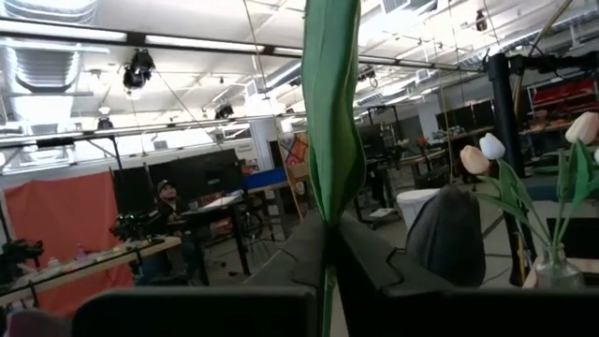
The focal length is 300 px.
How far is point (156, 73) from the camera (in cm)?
435.0
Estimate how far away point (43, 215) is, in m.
3.719
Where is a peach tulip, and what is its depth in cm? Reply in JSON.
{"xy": [474, 162], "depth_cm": 48.0}
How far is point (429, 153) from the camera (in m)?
4.976
